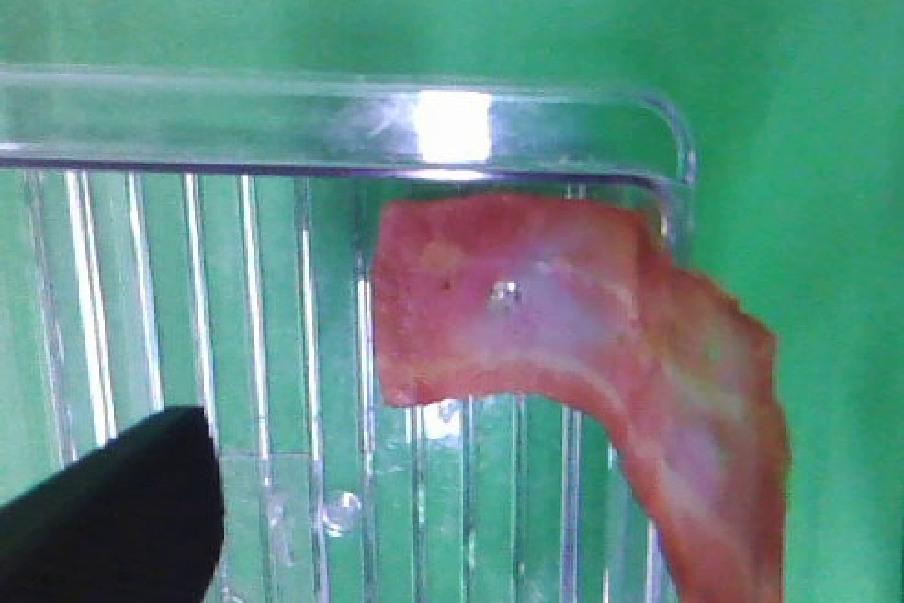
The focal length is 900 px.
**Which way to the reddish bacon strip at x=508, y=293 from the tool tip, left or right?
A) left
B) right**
A

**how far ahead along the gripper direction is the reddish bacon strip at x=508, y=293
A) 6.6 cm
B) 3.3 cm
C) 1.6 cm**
A

